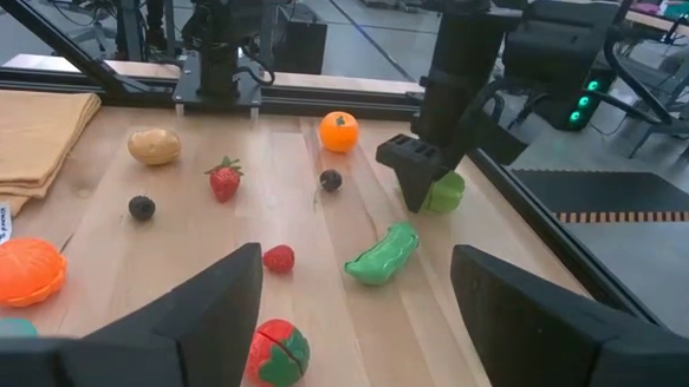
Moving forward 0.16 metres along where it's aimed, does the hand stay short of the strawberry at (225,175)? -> yes
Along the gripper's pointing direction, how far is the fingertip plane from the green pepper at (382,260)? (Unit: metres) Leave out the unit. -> 0.197
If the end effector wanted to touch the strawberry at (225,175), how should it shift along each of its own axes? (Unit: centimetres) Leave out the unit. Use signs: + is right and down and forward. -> (-10.4, 5.8, 28.9)
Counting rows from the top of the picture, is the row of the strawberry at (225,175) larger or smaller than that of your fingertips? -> smaller
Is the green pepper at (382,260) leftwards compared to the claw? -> no
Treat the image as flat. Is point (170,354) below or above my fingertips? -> below
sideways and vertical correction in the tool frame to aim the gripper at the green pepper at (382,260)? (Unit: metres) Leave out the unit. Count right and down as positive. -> (0.048, 0.107)
